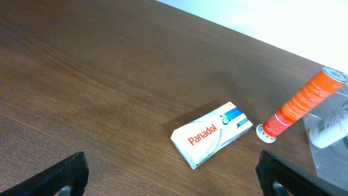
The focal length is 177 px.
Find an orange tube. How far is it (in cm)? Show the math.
Pixel: (300, 102)
Edges: (293, 95), (307, 112)
Apparent size = √((307 - 293)² + (112 - 95)²) = 22 px
Actual size ≈ 2.9 cm
Distance from the camera = focal length · actual size / apparent size = 177 · 2.9 / 22 = 23.3 cm
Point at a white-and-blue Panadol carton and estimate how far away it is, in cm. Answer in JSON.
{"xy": [212, 134], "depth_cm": 23.8}
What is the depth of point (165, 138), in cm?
25.1
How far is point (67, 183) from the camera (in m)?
0.077
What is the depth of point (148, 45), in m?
0.392
